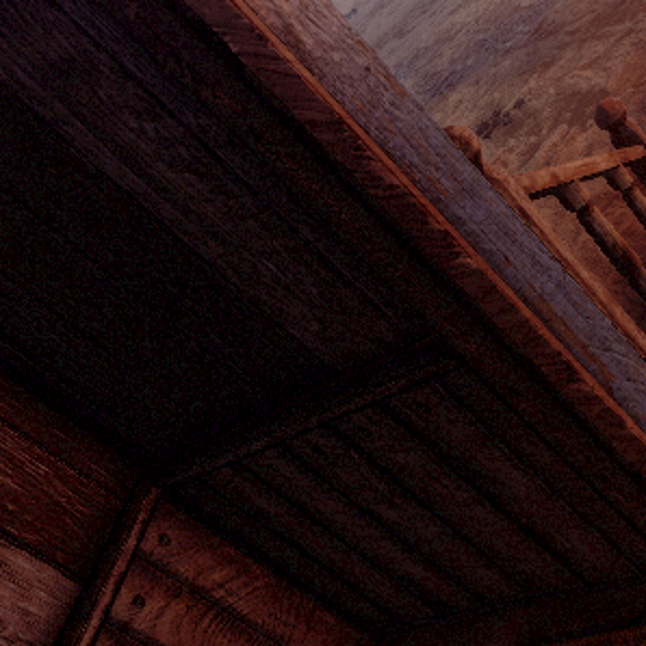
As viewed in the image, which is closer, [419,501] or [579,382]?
[579,382]

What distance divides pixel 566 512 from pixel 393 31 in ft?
38.1

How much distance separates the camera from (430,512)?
1650mm

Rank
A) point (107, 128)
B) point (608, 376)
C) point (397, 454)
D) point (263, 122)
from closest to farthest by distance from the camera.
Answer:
point (263, 122), point (107, 128), point (608, 376), point (397, 454)

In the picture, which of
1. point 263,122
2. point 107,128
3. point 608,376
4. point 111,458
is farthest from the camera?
point 111,458

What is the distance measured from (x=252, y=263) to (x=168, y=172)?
224 millimetres

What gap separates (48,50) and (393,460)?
1034 millimetres

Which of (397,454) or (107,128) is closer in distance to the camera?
(107,128)

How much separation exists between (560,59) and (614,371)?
5.54 metres

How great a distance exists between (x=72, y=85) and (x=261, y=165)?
32cm

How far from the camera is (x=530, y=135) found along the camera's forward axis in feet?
18.0

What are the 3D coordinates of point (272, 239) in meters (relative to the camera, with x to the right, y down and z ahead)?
(-0.09, -0.16, 1.22)

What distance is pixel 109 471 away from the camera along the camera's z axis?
1830 mm

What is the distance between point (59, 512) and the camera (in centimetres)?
171

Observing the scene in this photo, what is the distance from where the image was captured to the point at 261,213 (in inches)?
46.4

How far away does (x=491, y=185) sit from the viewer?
1.28 metres

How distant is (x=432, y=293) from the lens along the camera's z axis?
3.61 ft

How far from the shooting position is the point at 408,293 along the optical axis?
111 cm

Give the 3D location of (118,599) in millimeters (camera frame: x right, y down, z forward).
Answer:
(-448, 594, 1700)

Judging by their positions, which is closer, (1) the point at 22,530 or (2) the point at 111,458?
(1) the point at 22,530

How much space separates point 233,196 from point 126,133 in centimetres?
20

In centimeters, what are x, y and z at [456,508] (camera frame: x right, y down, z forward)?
(30, 40, 161)

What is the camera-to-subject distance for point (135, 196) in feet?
4.00
